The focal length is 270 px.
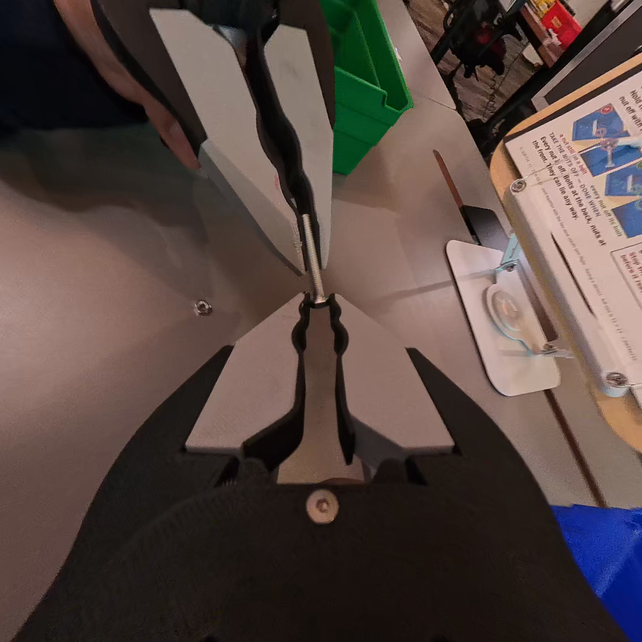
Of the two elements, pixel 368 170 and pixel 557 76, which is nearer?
pixel 368 170

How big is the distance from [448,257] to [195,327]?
0.341 meters

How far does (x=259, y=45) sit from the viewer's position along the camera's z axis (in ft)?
0.356

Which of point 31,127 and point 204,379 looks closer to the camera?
point 204,379

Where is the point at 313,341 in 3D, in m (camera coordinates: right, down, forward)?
(-0.007, 0.019, 0.243)

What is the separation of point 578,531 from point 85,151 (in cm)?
47.6

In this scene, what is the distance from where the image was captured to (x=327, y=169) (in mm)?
126

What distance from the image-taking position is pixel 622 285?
0.746 feet

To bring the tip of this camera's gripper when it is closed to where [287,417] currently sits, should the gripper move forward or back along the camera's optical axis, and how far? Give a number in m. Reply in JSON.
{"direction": "back", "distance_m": 0.082}

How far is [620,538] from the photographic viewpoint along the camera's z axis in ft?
0.594

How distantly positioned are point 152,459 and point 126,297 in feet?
0.556

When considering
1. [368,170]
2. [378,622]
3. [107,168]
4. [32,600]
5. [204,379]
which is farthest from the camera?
[368,170]

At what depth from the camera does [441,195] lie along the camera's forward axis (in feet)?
1.450

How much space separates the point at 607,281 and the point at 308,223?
0.900 ft

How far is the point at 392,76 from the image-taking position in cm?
28.6

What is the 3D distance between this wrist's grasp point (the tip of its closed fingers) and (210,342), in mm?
102

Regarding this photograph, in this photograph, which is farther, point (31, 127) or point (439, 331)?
point (439, 331)

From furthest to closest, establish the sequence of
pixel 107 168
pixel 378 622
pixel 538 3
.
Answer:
pixel 538 3, pixel 107 168, pixel 378 622

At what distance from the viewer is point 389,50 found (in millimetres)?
291

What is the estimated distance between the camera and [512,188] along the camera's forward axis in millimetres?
267

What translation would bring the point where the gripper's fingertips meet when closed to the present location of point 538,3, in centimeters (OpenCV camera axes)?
(156.7, -227.4, 179.0)

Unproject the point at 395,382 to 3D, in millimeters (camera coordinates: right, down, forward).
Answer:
(22, 19, 82)

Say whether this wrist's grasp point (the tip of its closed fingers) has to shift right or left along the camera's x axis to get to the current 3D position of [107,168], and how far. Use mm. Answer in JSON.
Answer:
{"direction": "left", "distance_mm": 170}

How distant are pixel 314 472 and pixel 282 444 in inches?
6.22

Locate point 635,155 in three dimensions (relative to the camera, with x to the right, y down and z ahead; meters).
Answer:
(0.274, -0.144, 0.234)

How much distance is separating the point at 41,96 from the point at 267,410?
8.63 inches

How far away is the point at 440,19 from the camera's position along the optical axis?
141.25 inches
